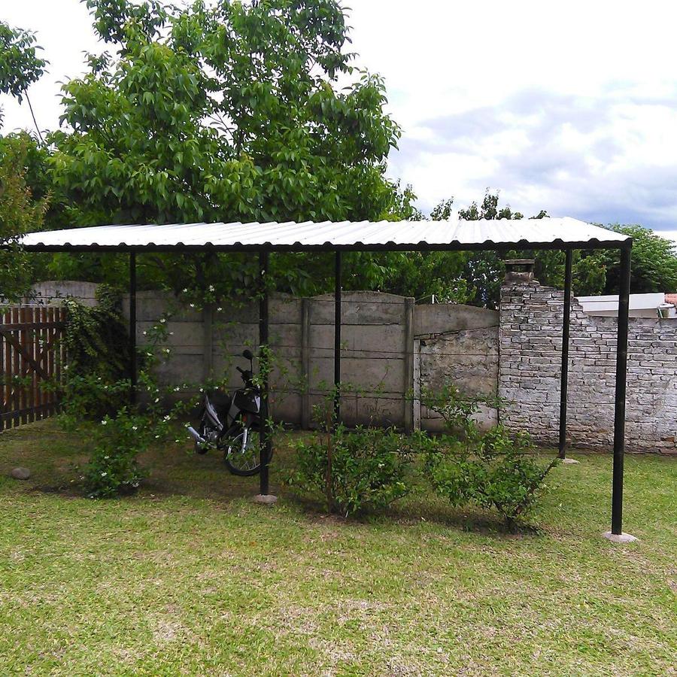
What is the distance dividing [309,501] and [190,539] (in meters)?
1.08

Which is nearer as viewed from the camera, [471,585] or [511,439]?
[471,585]

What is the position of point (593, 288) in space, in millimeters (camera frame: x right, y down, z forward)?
(8507, -1666, 19750)

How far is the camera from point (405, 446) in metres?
4.42

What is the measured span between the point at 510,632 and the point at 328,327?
15.3 ft

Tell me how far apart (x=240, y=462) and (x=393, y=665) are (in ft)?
10.2

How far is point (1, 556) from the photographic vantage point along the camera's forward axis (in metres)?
3.56

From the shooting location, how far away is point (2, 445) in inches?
245

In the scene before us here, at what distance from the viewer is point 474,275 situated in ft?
53.6

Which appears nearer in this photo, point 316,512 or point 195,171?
point 316,512

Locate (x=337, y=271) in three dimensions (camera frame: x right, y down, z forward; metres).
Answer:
(-0.01, -0.61, 5.45)

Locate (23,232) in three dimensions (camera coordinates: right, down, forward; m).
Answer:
(-2.44, -0.83, 4.60)

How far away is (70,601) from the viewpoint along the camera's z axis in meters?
3.04

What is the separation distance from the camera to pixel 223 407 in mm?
5750

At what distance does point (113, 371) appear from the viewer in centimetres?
704

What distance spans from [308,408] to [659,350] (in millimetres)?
3952

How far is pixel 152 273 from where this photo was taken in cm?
793

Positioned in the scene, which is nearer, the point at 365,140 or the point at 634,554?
the point at 634,554

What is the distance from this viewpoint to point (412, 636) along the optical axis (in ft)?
9.14

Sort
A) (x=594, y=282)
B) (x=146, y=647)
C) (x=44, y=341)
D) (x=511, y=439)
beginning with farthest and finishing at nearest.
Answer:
(x=594, y=282) → (x=44, y=341) → (x=511, y=439) → (x=146, y=647)

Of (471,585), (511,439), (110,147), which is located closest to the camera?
(471,585)

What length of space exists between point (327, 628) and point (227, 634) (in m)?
0.47

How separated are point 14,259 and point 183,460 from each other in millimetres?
2482
